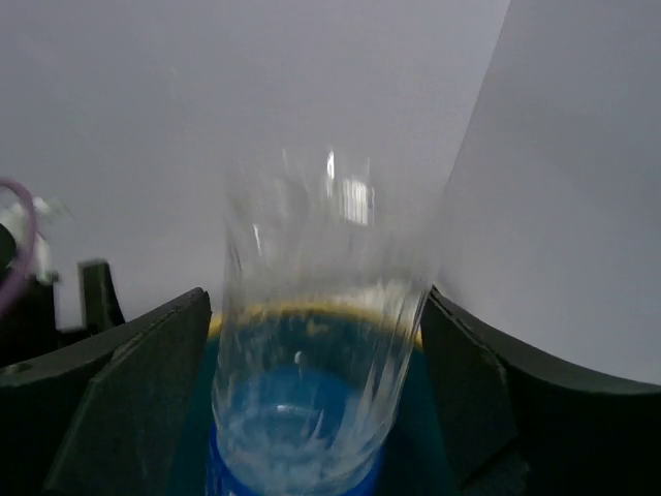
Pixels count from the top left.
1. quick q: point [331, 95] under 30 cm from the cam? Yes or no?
No
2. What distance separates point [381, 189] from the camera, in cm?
Depth: 64.4 cm.
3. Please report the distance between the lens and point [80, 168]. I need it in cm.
Its depth is about 46.4 cm.
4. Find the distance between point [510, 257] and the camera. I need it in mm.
About 579 mm.
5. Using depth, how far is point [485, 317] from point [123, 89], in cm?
About 58.7 cm.
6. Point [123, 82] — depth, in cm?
About 42.6 cm.
